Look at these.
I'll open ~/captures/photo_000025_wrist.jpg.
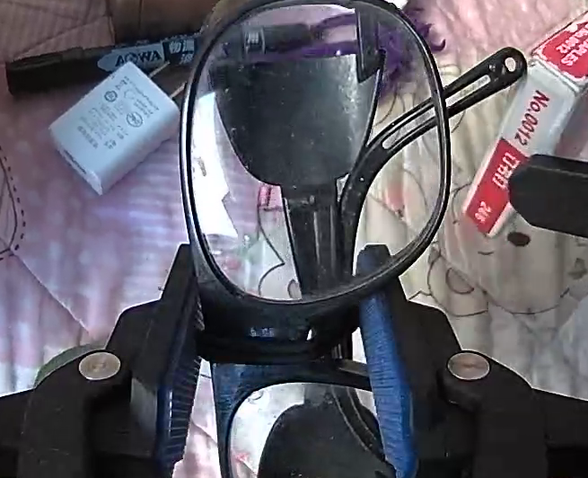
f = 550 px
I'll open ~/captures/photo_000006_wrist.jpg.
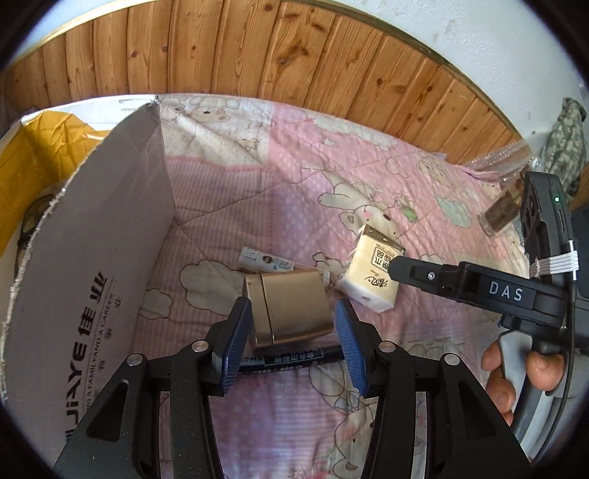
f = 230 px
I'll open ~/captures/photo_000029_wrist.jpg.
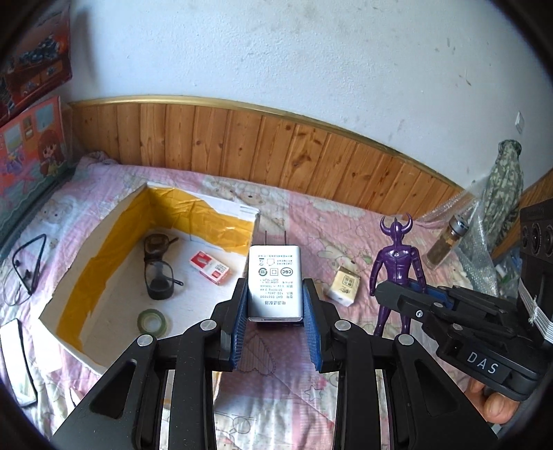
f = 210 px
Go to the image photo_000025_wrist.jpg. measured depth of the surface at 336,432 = 11.7 cm
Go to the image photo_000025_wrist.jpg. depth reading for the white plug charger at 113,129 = 19.3 cm
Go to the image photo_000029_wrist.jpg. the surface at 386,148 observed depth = 55.2 cm
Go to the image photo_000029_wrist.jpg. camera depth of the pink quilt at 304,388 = 25.5 cm
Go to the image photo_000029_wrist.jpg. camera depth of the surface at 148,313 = 27.5 cm
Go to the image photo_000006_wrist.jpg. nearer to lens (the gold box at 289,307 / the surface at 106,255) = the surface at 106,255
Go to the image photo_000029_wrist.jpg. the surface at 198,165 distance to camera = 59.4 cm
